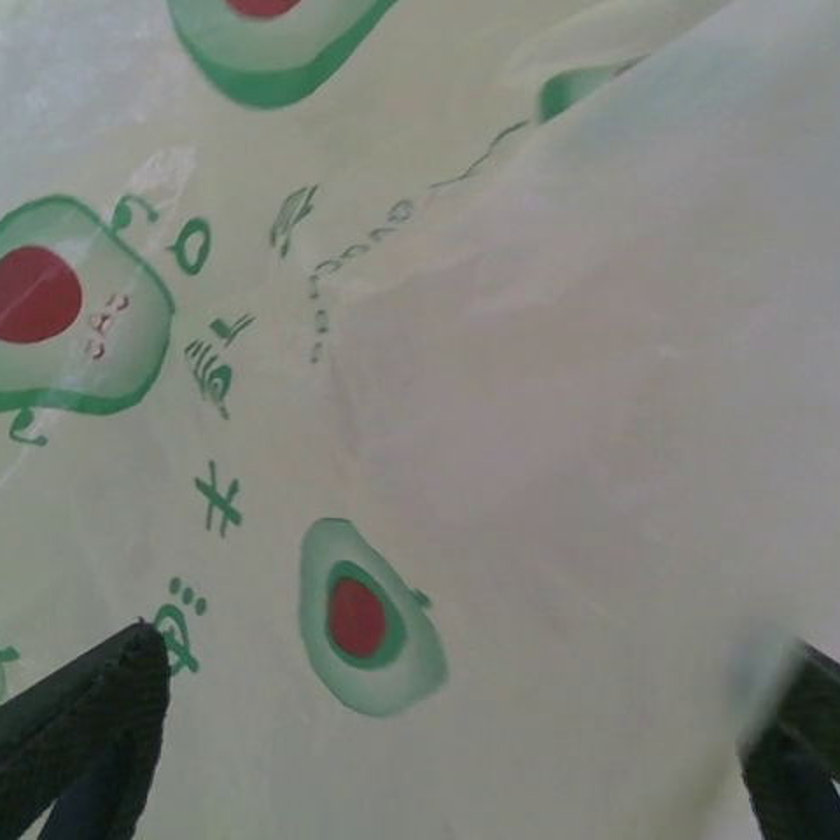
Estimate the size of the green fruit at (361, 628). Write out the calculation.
Physical span ≈ 4.9 cm
Edge pixels: (301, 568), (427, 694)
Span in pixels = sqrt((427 - 301)^2 + (694 - 568)^2) = 178 px
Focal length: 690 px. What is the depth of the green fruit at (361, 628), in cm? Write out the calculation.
Depth = focal length * physical span / span in pixels = 690 * 4.9 / 178 = 19.0 cm
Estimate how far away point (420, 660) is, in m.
0.18
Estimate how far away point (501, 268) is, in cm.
18.4
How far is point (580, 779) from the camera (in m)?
0.16
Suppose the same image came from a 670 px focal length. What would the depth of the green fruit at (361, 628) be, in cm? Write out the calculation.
Depth = focal length * physical span / span in pixels = 670 * 4.9 / 178 = 18.4 cm
